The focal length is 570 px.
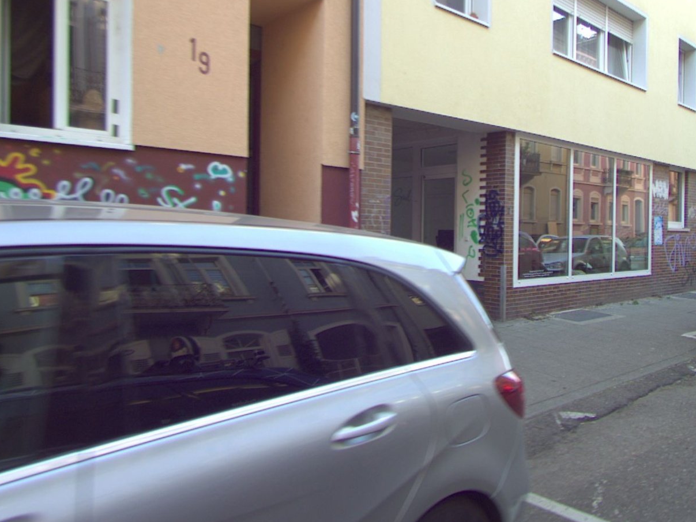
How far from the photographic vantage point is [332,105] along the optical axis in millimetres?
6195

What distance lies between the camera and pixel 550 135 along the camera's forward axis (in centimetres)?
916

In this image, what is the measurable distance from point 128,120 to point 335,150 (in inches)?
85.2

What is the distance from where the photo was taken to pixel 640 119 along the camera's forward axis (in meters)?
10.9

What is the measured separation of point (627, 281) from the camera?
11.1m

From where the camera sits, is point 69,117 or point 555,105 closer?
point 69,117

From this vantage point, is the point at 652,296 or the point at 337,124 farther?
the point at 652,296

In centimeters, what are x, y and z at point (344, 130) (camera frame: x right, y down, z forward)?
(-4, -140, 631)

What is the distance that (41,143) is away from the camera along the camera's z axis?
450cm

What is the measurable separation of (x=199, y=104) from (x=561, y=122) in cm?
621

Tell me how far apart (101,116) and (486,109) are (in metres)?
5.02

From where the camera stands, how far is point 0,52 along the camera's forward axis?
15.3 feet

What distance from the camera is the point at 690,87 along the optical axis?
13.0 meters

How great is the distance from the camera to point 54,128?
4.87 m

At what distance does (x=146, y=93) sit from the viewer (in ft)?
16.3

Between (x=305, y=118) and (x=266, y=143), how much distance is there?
2.91ft

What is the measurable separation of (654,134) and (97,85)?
10.6 m

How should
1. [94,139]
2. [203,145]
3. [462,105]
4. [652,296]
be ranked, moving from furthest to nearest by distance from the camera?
[652,296] → [462,105] → [203,145] → [94,139]

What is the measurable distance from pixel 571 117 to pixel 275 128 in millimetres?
5233

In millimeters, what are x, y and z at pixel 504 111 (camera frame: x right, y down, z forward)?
(2286, -2095, 8158)

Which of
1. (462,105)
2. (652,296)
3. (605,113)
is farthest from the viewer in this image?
(652,296)

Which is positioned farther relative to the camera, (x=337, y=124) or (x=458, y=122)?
(x=458, y=122)

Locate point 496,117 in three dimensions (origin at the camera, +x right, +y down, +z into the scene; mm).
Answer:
(2113, -1972, 7977)
